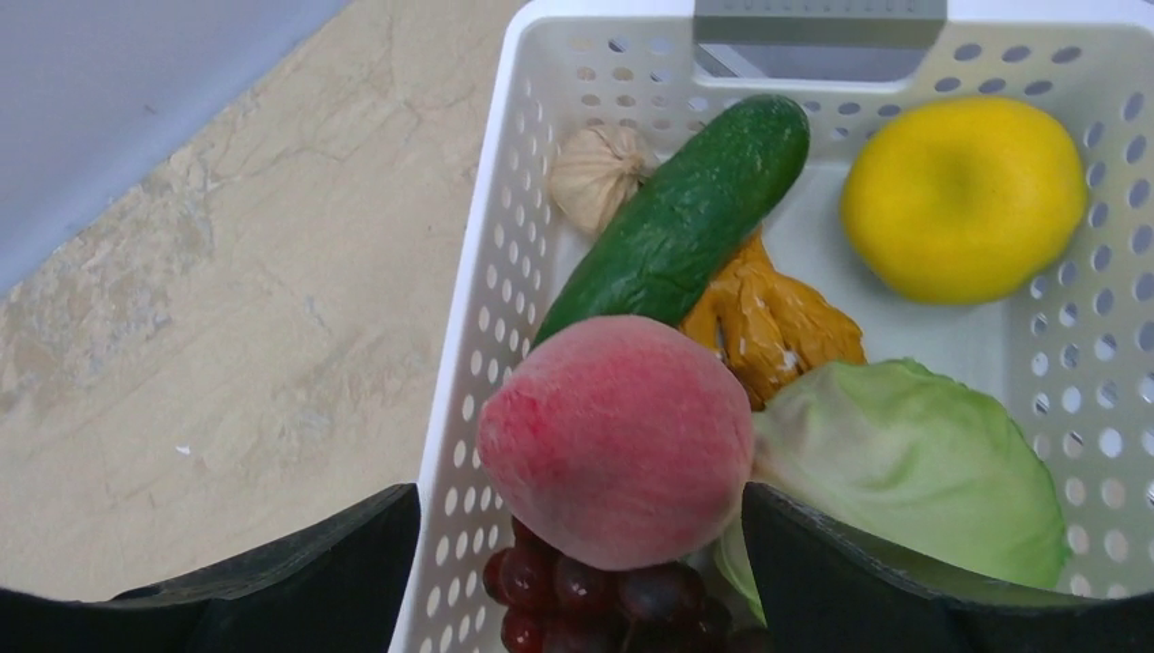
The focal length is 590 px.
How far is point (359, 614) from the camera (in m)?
0.100
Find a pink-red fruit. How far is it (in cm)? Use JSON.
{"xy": [614, 436], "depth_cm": 13.8}
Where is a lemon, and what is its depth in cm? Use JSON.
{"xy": [964, 193], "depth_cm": 19.2}
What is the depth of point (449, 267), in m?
0.280
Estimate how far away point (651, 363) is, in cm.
14.8
